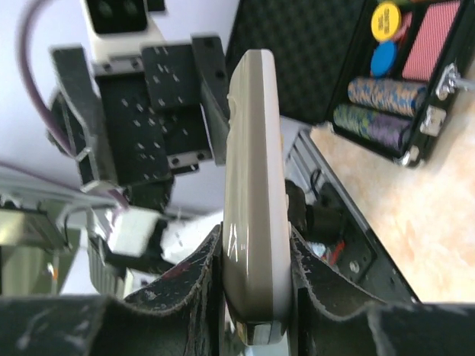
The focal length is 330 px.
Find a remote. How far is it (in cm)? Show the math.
Pixel: (254, 152)
Opposite edges: (225, 198), (286, 196)
Size in the image = sqrt((286 - 225)**2 + (198 - 196)**2) = 61 px
Actual size ~ 2.3 cm
Distance = focal length * actual size / size in the image = 330 * 2.3 / 61 = 12.4 cm
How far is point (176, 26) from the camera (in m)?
0.613
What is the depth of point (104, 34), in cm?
24.4
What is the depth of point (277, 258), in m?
0.101
